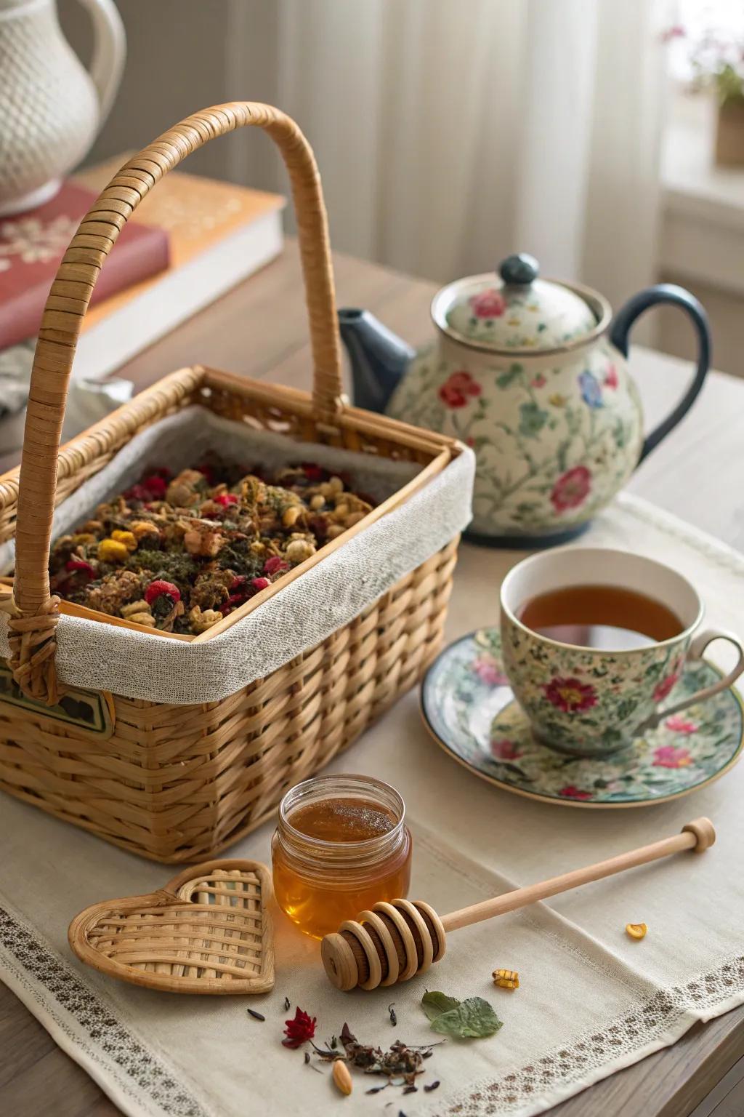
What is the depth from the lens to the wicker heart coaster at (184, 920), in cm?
101.9
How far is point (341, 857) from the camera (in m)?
1.026
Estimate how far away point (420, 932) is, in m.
1.001
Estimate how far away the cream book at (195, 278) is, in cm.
152.8
